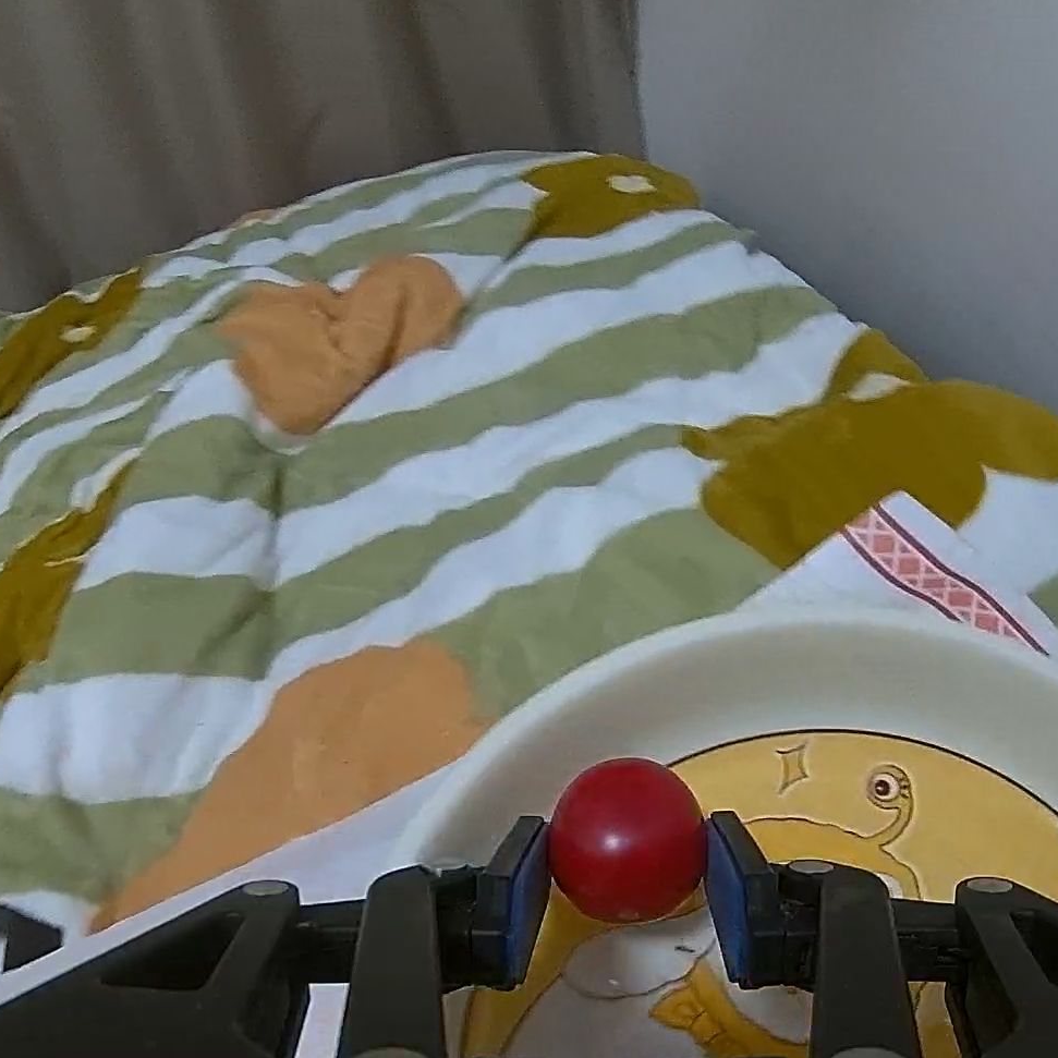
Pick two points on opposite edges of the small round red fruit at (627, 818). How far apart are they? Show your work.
Actual size ≈ 3.0 cm
Edges: (627, 758), (627, 924)
Size in pixels = 924 - 758 = 166 px
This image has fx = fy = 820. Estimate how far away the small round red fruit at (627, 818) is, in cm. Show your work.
Distance from the camera = focal length × actual size / size in pixels = 820 × 3.0 / 166 = 14.8 cm
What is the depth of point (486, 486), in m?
0.53
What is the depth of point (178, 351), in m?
0.64
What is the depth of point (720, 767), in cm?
19.2
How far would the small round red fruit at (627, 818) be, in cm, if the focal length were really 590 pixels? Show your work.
Distance from the camera = focal length × actual size / size in pixels = 590 × 3.0 / 166 = 10.7 cm
